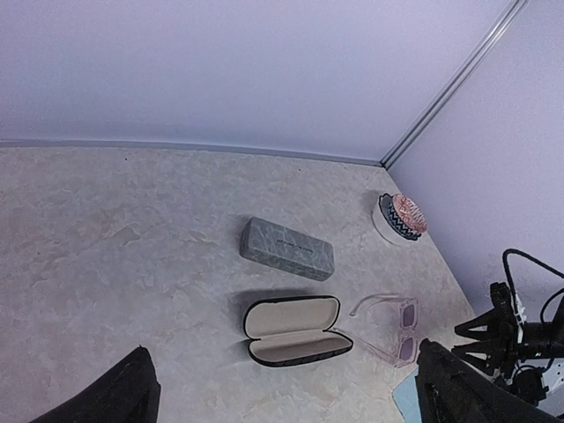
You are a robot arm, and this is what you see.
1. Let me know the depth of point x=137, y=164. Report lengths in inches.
19.9in
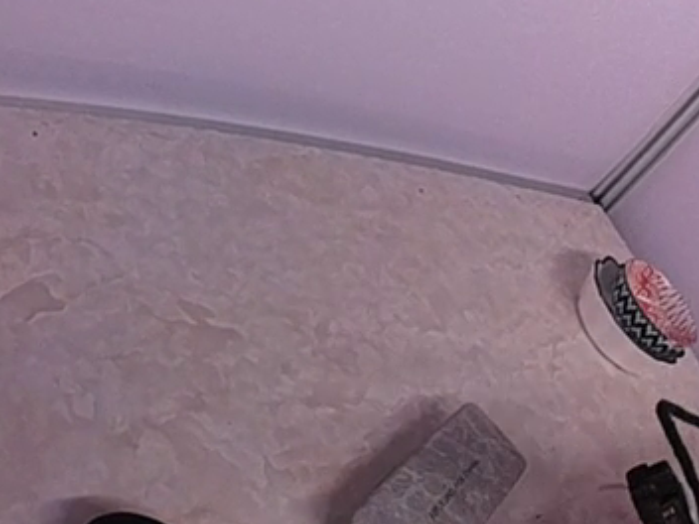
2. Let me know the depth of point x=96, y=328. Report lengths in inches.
16.5in
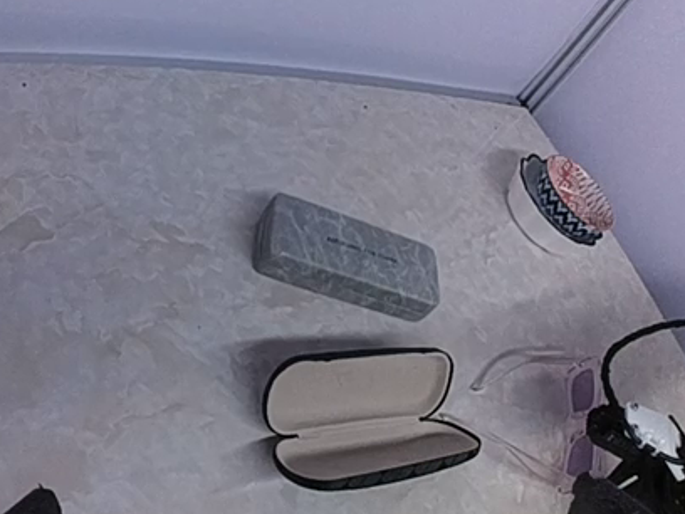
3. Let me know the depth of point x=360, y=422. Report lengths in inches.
16.8in
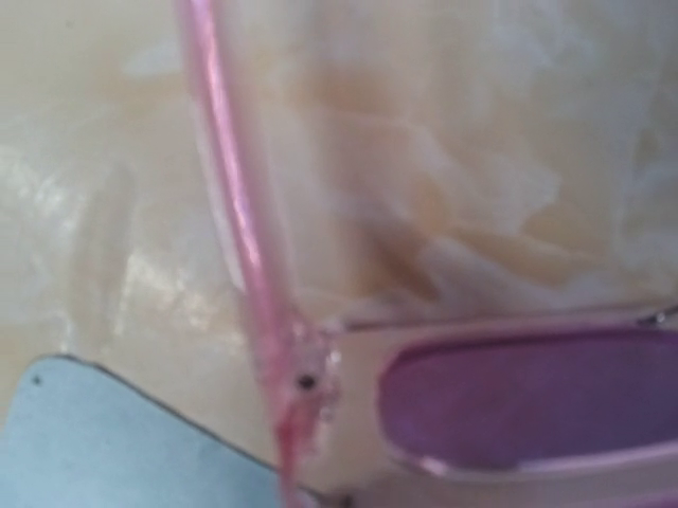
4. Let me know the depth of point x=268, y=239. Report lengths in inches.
3.3in
